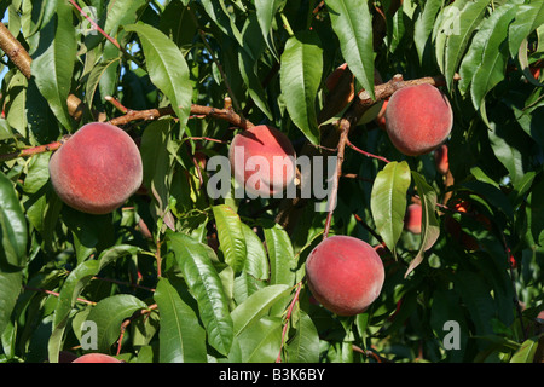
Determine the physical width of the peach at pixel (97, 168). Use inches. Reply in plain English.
Something like 2.9 inches.
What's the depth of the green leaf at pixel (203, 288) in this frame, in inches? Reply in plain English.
That's 28.9 inches.
